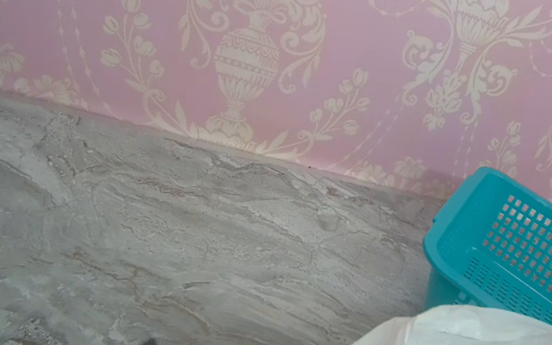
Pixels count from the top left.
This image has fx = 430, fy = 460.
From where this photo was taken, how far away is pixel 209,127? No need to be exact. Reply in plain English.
Looks like 25 inches.
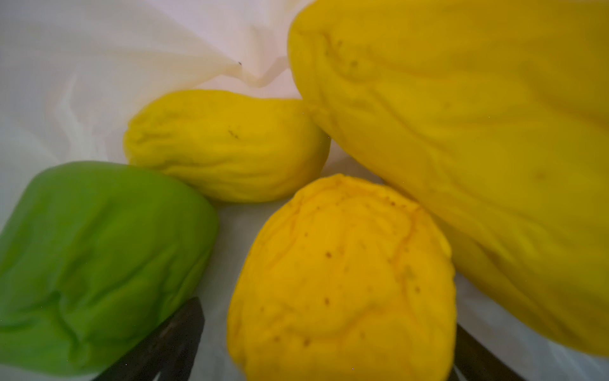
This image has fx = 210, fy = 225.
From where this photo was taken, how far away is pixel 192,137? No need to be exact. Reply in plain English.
Looks like 4 inches.
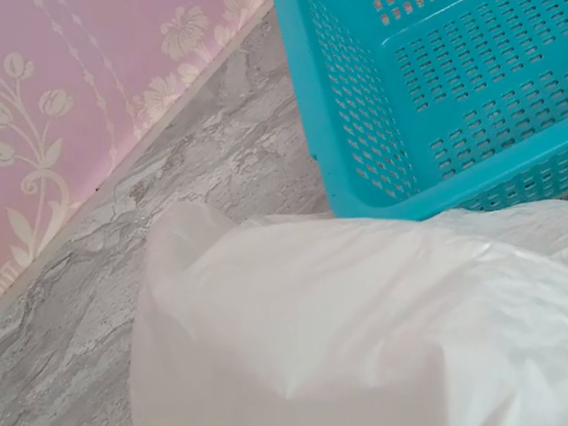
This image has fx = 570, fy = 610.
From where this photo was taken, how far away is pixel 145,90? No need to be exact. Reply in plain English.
Looks like 23 inches.
